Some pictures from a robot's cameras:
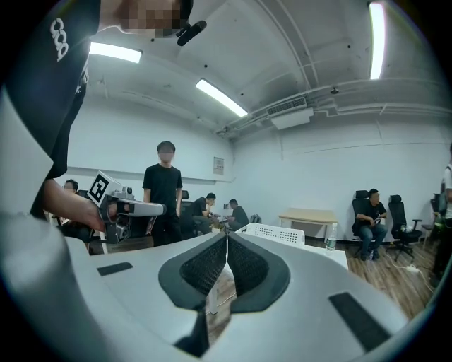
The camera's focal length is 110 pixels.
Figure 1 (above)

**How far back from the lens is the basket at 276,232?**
0.64 meters

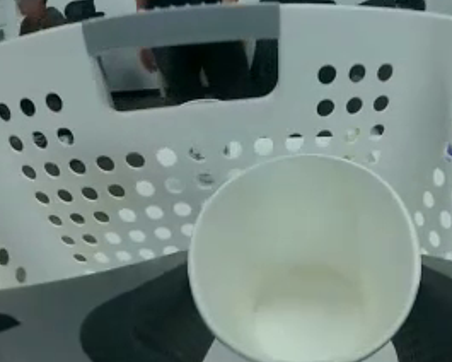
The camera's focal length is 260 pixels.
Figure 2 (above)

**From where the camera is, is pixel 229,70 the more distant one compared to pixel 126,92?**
no

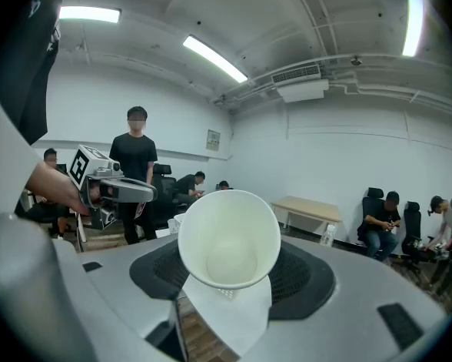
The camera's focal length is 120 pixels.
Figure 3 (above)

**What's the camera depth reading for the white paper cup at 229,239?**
0.09 meters

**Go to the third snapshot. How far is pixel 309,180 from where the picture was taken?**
2.16 meters

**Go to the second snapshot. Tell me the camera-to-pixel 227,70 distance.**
1.00 meters

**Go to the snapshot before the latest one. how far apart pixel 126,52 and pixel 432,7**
3.17 meters

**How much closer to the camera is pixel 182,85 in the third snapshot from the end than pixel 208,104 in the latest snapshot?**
1.27 meters

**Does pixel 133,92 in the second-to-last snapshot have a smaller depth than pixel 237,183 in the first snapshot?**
yes

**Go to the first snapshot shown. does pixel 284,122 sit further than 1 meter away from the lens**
yes

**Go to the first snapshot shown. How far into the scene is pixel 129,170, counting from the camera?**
1.81 meters

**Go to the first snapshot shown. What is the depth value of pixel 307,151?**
2.33 meters

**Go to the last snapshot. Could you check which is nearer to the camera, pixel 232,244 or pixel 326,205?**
pixel 232,244

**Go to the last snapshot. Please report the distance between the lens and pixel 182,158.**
2.86 meters

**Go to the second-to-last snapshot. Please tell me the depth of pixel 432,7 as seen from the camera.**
1.58 meters

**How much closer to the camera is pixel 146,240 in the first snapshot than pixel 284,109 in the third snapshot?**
0.57 meters

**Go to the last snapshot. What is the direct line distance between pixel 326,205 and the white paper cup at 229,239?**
2.53 meters

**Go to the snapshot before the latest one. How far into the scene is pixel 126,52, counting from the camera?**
2.48 meters

